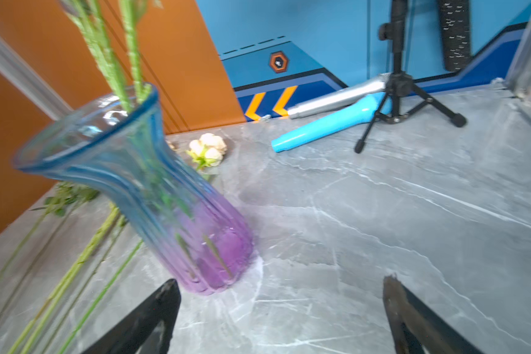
To face the vase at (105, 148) head-on, the hand should translate 11.2 cm left and 4.2 cm up.
Relative to the jaws, the side-to-side position of the small tripod stand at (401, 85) is 18.7 cm right.
Relative to the camera, the small tripod stand sits at a depth of 32.7 cm.
Measured from the fingertips in the gripper frame, the grey pipe lies 13.8 cm right, 2.5 cm up and 41.2 cm forward.
Looking down the gripper's axis, the fingertips are behind the vase by 5.8 cm.
